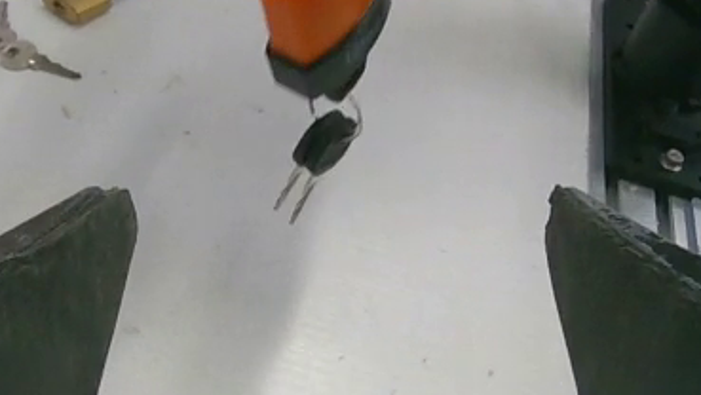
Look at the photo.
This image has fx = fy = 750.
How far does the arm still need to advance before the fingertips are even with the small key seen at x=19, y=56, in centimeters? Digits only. 19.7
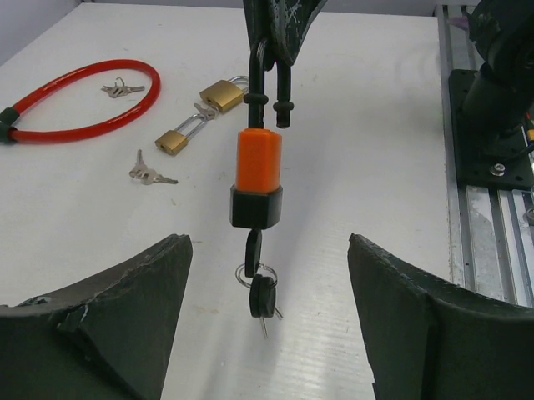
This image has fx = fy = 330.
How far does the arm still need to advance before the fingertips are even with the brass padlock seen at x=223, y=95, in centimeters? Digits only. 29.9
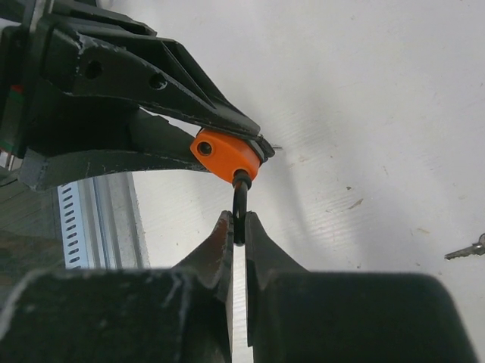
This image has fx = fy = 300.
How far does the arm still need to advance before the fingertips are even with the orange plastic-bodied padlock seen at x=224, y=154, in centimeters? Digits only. 3.9
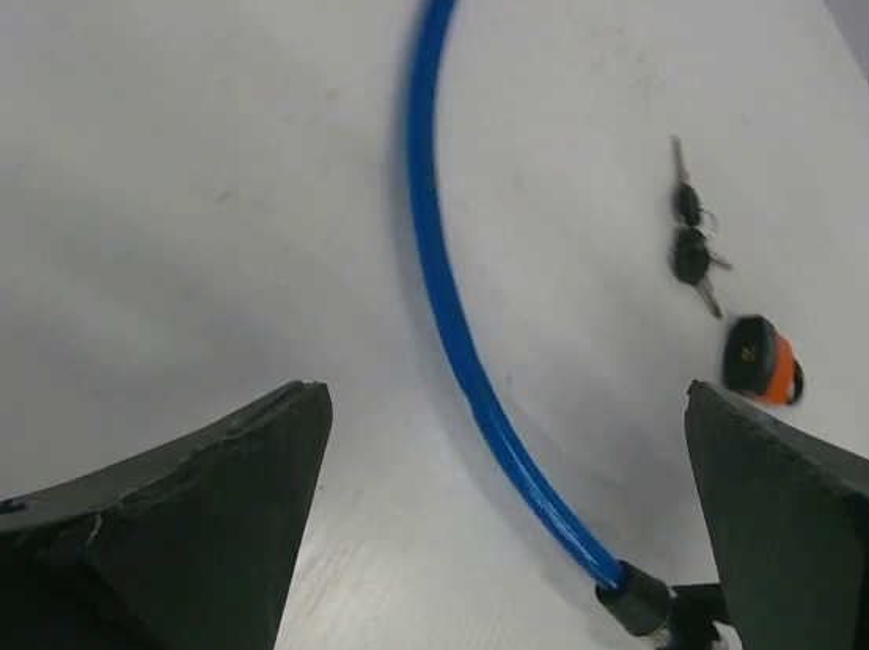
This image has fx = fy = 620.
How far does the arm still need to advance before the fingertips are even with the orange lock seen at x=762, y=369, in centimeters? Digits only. 11.8
